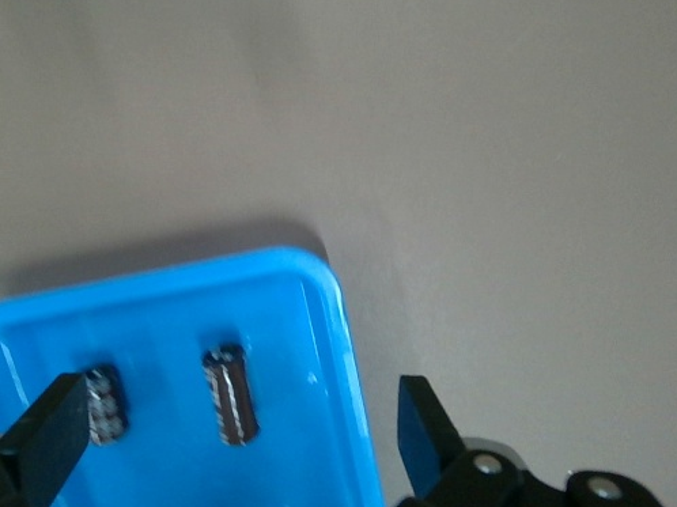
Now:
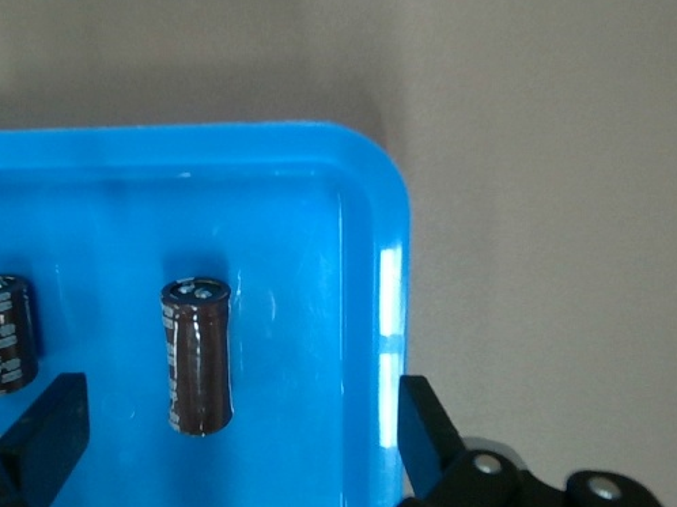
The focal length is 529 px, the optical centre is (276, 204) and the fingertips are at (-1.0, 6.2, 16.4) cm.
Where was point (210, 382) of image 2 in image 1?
[241, 409]
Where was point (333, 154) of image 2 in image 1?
[289, 263]
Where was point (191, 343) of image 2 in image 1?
[225, 388]
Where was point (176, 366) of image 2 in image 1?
[219, 404]
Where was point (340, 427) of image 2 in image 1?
[332, 422]
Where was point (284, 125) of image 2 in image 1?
[255, 253]
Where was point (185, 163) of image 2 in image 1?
[201, 285]
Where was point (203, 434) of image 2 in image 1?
[244, 444]
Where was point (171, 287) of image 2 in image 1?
[206, 354]
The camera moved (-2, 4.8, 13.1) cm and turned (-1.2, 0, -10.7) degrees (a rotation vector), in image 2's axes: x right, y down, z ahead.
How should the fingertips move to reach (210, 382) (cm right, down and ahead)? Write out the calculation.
Match in image 1: (241, 409)
Lens distortion: small
With the camera's turn undone = (241, 409) rotated by (1.2, 0, 10.7) degrees = (205, 386)
Shift in x = 205 - 210 = -5 px, too small to triangulate
Depth by eye ≈ 21.3 cm
Right of the camera = (x - centre x) · depth / focal length = (210 - 276) · 21.3 / 529 = -2.7 cm
Down from the camera = (y - centre y) · depth / focal length = (382 - 204) · 21.3 / 529 = 7.2 cm
Offset = (right, down, depth) - fingertips = (-2.7, 7.2, 21.3) - (-1.0, 6.2, 16.4) = (-1.7, 1.0, 4.9) cm
Between the fingers? no
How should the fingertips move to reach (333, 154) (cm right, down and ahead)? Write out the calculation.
Match in image 1: (289, 263)
Lens distortion: small
With the camera's turn undone = (289, 263) rotated by (1.2, 0, 10.7) degrees = (279, 253)
Shift in y = 253 - 154 = 99 px
Pixels from centre = 253 - 204 = 49 px
Depth = (focal length · move down - pixels from centre · move ahead) / shift = (529 · 4.8 - 49 · 13.1) / 99 = (2539.2 - 641.9) / 99 = 1897.3 / 99 = 19.2 cm
Right of the camera = (x - centre x) · depth / focal length = (333 - 276) · 19.2 / 529 = 2.1 cm
Down from the camera = (y - centre y) · depth / focal length = (154 - 204) · 19.2 / 529 = -1.8 cm
Offset = (right, down, depth) - fingertips = (2.1, -1.8, 19.2) - (-1.0, 6.2, 16.4) = (3.1, -8.0, 2.8) cm
Between the fingers? no
